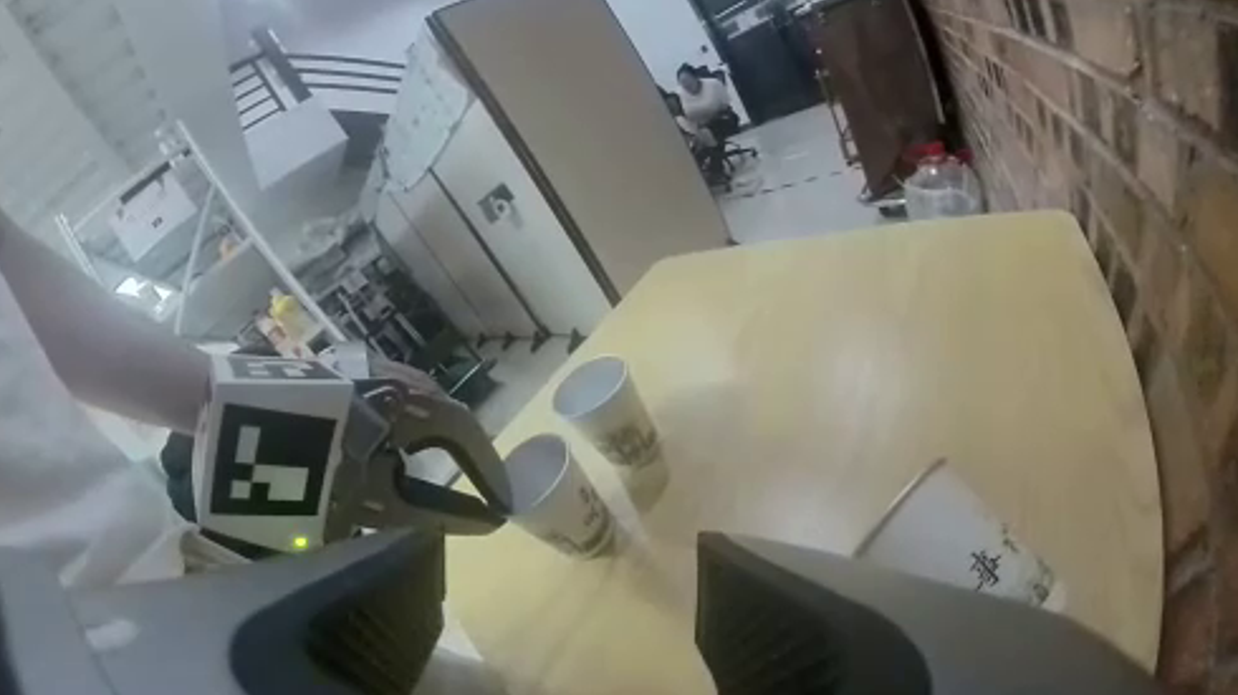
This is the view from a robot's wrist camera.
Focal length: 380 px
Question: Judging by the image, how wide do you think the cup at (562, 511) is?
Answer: 5.7 cm

